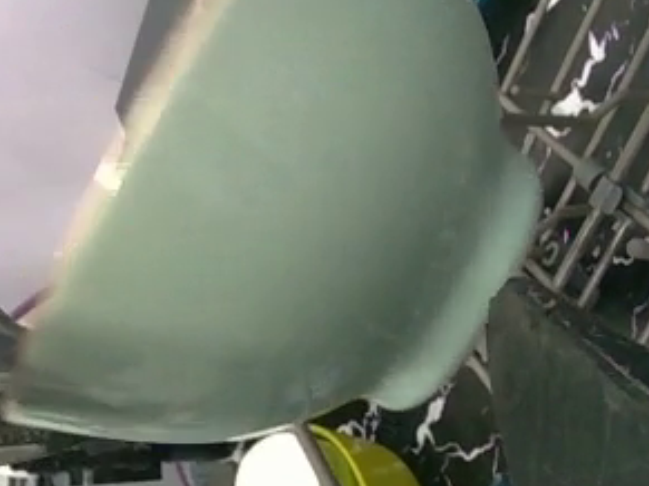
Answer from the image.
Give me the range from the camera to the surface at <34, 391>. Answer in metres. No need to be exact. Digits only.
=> 0.16
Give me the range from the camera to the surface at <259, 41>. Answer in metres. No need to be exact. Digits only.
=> 0.14
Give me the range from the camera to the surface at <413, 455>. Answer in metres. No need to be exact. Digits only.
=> 0.49
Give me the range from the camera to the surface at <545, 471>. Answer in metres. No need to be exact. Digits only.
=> 0.12
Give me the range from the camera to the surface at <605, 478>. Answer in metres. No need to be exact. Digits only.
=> 0.10
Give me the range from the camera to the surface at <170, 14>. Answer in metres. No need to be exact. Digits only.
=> 0.66
